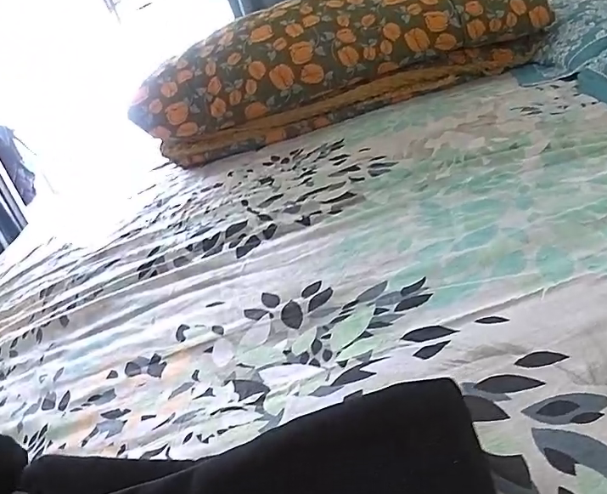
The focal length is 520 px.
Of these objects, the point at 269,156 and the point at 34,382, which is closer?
the point at 34,382

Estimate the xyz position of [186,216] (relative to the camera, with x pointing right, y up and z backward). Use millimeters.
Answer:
(-198, 57, -883)

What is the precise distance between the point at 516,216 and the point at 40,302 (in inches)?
28.08

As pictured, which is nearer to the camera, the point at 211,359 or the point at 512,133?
the point at 211,359

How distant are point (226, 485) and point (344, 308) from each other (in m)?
0.23

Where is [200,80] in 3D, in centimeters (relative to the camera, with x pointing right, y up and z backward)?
(-21.6, 36.5, -107.4)

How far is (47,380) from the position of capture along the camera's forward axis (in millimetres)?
511

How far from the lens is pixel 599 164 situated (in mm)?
535

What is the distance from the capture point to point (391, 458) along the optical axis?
212 mm

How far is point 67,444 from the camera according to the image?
384mm

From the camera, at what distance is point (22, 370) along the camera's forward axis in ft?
1.86

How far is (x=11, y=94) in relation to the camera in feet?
9.62

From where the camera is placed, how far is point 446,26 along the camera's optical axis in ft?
3.37

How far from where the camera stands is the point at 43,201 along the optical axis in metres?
3.27

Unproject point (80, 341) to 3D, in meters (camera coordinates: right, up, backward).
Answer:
(-0.263, -0.100, -0.569)

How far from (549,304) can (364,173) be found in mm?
467

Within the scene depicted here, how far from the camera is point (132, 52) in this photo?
8.930 ft

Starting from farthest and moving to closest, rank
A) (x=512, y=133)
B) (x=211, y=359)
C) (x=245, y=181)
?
(x=245, y=181), (x=512, y=133), (x=211, y=359)

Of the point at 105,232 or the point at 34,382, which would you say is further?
the point at 105,232

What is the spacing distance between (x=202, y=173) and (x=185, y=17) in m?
1.86

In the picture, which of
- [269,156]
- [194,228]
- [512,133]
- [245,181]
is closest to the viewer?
[512,133]

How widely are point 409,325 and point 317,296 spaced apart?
0.11 meters

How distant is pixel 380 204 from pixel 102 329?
1.190 feet
